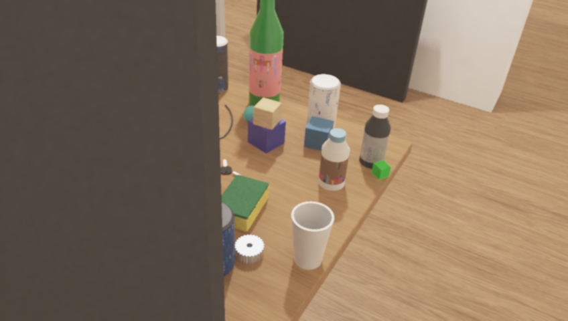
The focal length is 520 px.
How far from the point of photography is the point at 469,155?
87.35 inches

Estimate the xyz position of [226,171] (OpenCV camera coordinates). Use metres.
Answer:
(-0.116, 0.022, 1.054)

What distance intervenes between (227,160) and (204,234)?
2.194 ft

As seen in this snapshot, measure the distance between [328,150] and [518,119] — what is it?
182.4cm

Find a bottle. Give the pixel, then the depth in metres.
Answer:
(334, 161), 0.984 metres

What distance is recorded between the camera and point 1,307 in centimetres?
81.3

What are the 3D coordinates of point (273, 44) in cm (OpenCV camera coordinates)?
(-2.3, -25.6, 114.9)

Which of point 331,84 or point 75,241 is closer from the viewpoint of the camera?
point 75,241

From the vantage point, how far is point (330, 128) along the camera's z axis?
1.114 meters

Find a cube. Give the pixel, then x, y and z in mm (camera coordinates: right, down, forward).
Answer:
[381,169], at (196, 18, 1048)

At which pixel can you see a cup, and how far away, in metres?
(311, 239), 0.809 metres

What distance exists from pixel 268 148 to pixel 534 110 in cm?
192.7

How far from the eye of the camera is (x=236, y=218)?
35.94 inches

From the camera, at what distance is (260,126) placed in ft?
3.583

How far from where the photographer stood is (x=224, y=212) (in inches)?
31.58

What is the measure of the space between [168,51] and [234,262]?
1.888 ft

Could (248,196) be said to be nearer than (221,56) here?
Yes

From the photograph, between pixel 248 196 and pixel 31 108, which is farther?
pixel 248 196

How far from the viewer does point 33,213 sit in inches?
22.56

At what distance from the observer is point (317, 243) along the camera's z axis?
2.681ft
